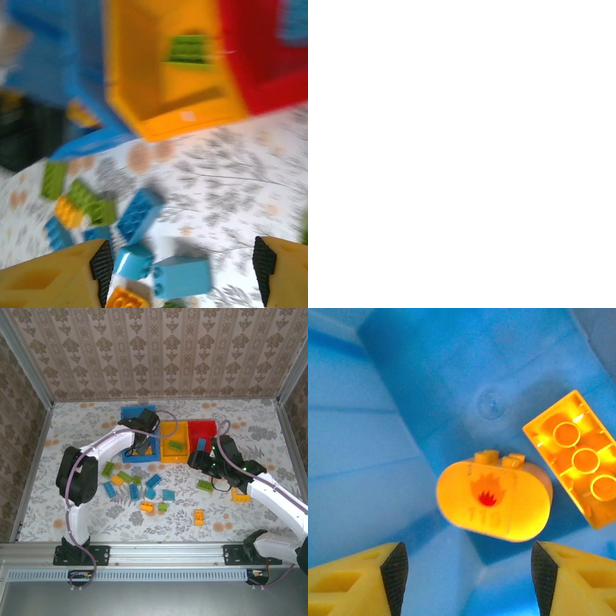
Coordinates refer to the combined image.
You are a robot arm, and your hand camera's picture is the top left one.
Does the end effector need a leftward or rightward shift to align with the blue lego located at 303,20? right
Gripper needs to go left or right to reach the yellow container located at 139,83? left
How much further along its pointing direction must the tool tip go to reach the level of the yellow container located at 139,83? 20.8 centimetres
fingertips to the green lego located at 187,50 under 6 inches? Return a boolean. false
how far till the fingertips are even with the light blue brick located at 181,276 10.2 centimetres
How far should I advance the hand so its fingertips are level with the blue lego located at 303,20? 16.3 centimetres
